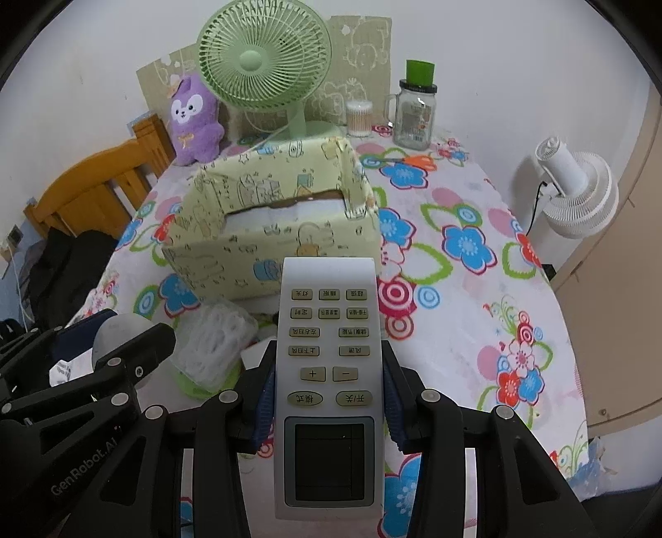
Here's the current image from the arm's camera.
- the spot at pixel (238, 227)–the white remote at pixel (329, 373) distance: 285 millimeters
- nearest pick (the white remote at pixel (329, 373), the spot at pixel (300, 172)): The white remote at pixel (329, 373)
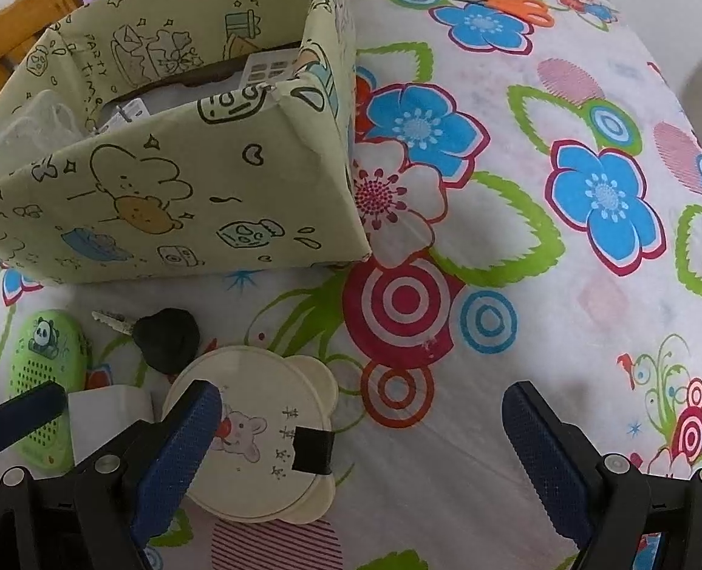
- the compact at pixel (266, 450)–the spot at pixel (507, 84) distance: 243 millimeters
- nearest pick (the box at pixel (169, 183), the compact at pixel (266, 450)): The box
